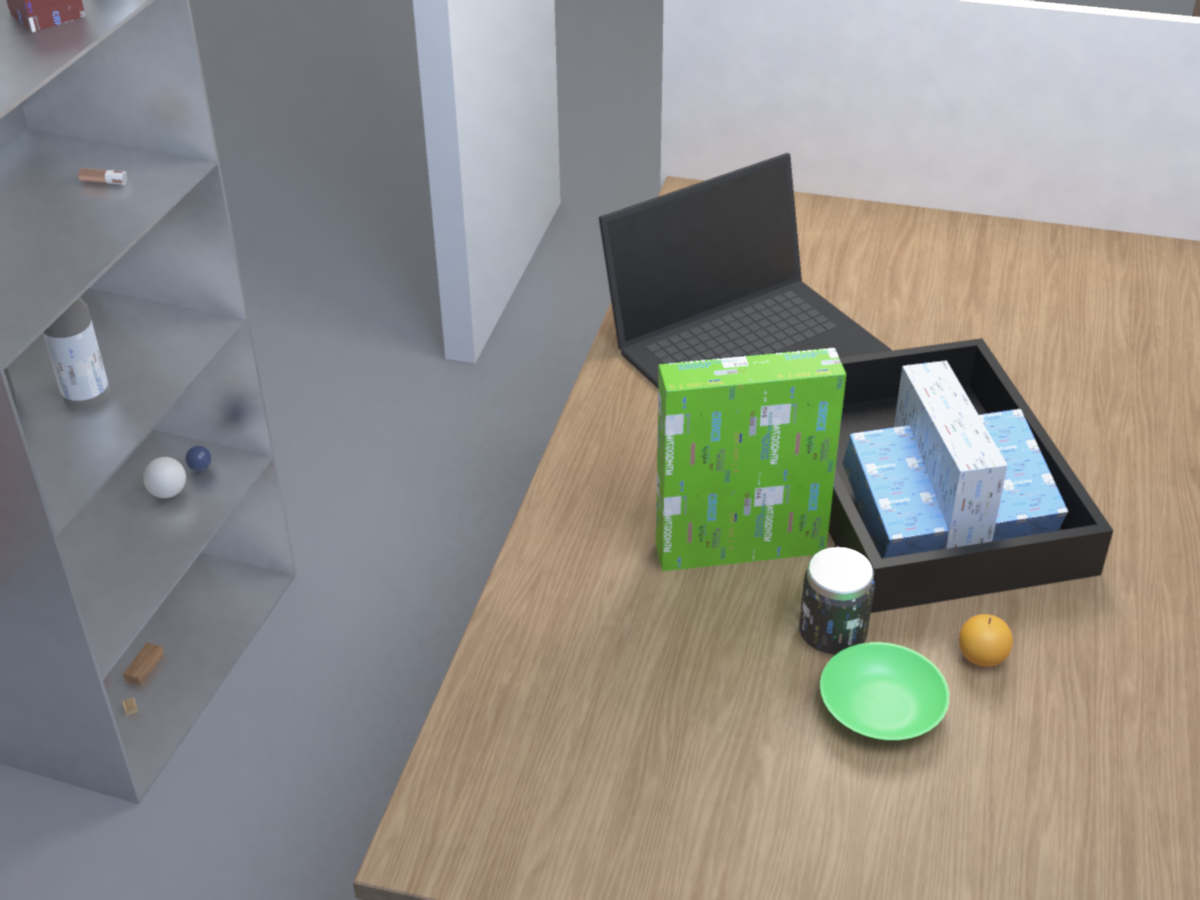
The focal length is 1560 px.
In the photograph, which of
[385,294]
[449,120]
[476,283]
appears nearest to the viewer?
[449,120]

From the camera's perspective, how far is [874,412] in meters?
2.16

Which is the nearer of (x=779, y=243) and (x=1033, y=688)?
(x=1033, y=688)

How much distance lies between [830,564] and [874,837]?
1.037 ft

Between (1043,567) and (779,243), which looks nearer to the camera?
(1043,567)

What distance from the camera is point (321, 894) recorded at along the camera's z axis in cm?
230.3

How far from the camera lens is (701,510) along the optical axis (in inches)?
73.53

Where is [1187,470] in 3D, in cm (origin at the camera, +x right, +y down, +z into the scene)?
(77.4, 2.7, 206.1)

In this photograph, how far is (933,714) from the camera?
5.665ft

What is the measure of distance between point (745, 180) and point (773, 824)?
101.0 cm

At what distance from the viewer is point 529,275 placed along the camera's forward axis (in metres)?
3.55

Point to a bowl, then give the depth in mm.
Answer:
(884, 691), 1768 mm

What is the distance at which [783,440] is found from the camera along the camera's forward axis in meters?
1.81

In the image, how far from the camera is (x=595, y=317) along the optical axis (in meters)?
3.42

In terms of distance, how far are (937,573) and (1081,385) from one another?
0.51 m

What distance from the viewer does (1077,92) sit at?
2.38 m

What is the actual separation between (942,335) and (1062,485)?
41.3 cm

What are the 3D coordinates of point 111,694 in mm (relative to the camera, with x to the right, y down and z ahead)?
(-811, 406, 2597)
